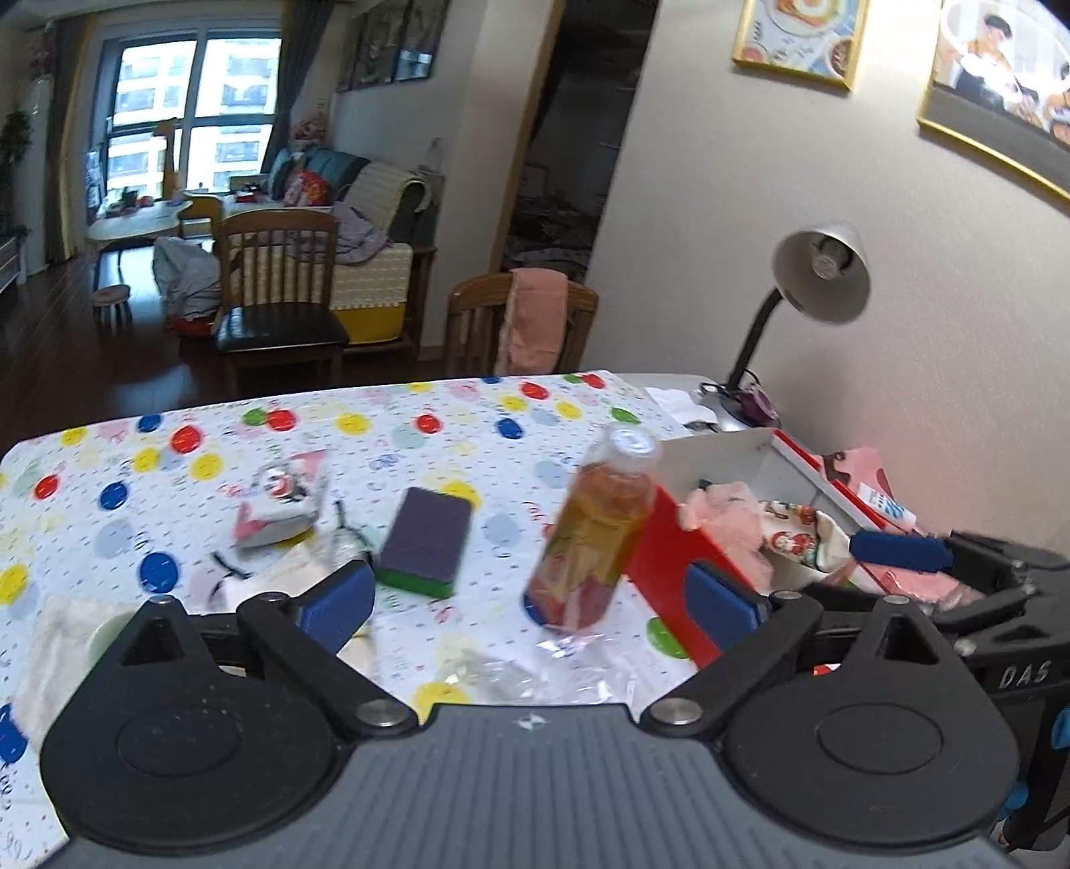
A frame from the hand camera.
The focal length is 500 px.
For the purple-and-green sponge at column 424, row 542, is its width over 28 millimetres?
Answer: Yep
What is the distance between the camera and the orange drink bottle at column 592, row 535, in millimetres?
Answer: 344 millimetres
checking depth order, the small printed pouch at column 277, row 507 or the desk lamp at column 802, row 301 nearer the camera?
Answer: The small printed pouch
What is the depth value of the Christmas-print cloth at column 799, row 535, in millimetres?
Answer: 449 millimetres
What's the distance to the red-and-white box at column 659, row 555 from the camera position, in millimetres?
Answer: 429 millimetres
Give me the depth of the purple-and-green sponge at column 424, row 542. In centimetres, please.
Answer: 41.8 centimetres
